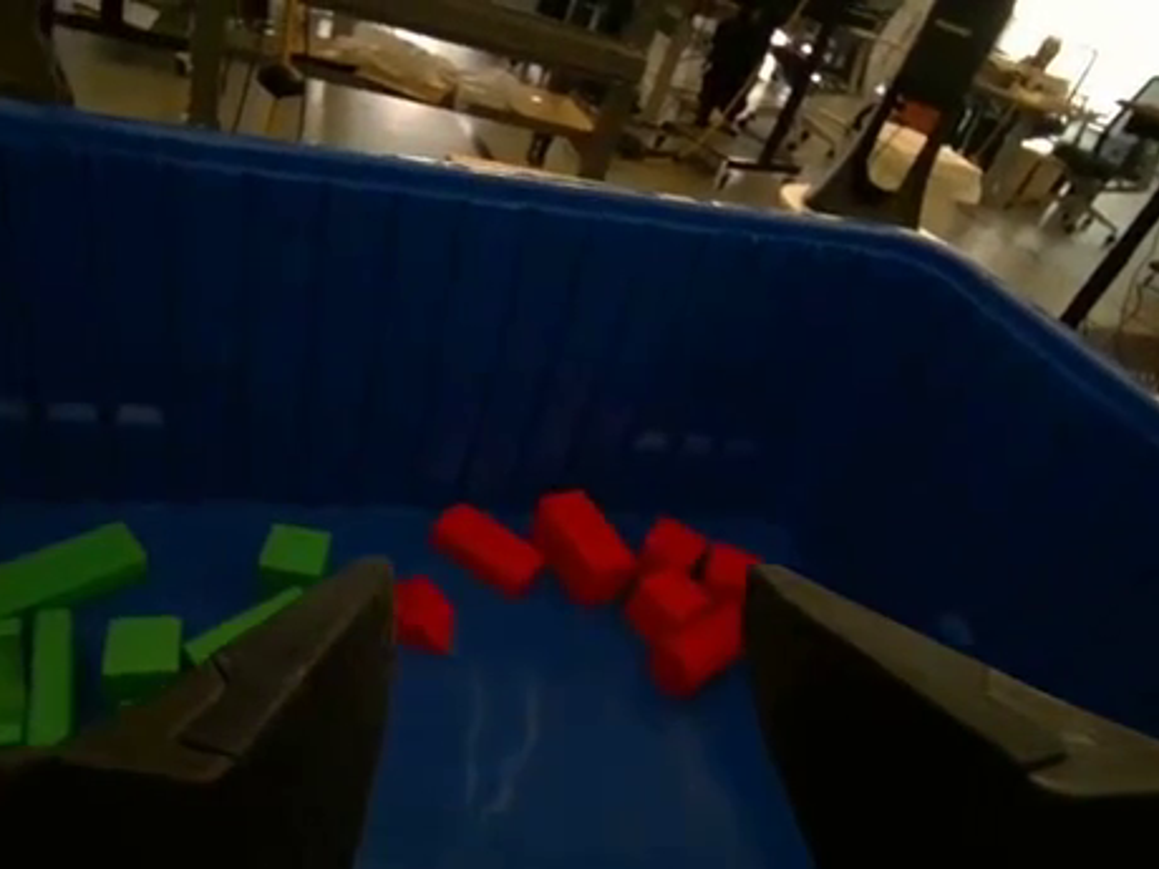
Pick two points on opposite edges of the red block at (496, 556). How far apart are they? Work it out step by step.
Real span ~ 6.2 cm
Edge pixels: (442, 517), (530, 580)
Span in pixels = sqrt((530 - 442)**2 + (580 - 517)**2) = 108 px
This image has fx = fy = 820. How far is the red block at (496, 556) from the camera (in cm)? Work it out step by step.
Distance from the camera = focal length * real span / span in pixels = 820 * 6.2 / 108 = 47.1 cm
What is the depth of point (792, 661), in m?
0.089
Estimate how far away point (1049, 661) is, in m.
0.365
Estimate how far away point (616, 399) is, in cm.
46.7
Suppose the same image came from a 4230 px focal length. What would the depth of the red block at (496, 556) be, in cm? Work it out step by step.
Distance from the camera = focal length * real span / span in pixels = 4230 * 6.2 / 108 = 242.8 cm
